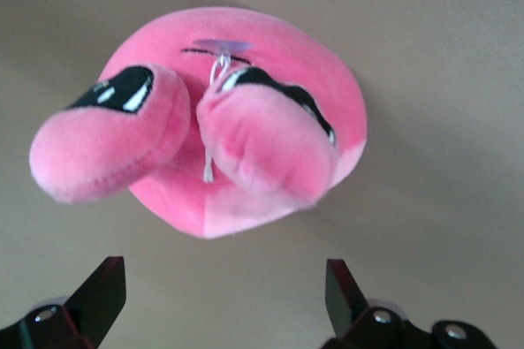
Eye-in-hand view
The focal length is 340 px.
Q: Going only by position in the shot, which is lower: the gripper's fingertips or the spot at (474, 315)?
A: The spot at (474, 315)
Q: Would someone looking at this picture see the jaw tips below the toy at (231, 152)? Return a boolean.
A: True
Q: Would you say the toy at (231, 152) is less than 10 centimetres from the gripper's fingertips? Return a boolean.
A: True
